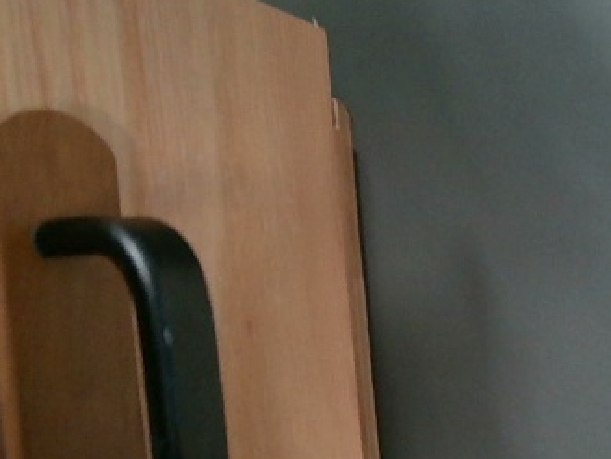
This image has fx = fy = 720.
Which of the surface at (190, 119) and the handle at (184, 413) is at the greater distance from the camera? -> the surface at (190, 119)
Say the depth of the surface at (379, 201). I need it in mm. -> around 413 millimeters
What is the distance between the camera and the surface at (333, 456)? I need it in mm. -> around 227 millimeters
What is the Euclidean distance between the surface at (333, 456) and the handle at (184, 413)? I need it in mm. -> around 115 millimeters
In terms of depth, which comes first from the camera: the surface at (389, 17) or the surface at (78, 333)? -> the surface at (78, 333)
